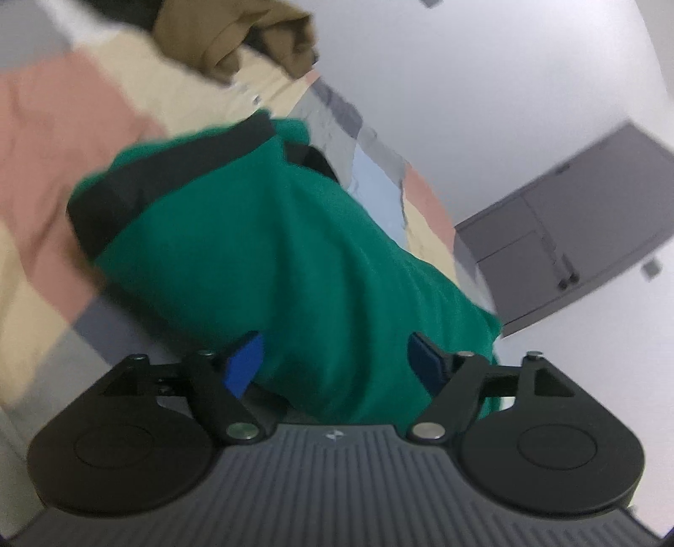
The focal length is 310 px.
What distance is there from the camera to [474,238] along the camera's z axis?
1.94m

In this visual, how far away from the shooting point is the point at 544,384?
0.252 feet

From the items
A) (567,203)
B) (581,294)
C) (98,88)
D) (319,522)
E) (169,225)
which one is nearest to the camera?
(319,522)

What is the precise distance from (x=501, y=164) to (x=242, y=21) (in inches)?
70.54

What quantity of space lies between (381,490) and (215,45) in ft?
1.53

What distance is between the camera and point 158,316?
0.601ft

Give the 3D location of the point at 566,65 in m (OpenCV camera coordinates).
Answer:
(1.298, -1.127, 1.170)

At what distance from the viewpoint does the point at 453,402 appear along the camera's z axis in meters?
0.07

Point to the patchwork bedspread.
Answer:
[55, 126]

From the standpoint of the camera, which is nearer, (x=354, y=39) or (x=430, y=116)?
(x=354, y=39)

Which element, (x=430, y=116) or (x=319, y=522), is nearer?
(x=319, y=522)

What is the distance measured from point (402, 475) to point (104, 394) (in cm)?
7.9

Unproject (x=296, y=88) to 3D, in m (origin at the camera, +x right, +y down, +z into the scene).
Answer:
(-0.086, -0.359, 0.574)

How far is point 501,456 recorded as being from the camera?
48 mm

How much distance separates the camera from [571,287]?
120.2 centimetres

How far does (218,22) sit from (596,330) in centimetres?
151.7

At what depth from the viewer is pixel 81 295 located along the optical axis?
0.14m

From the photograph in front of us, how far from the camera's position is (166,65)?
0.30 m
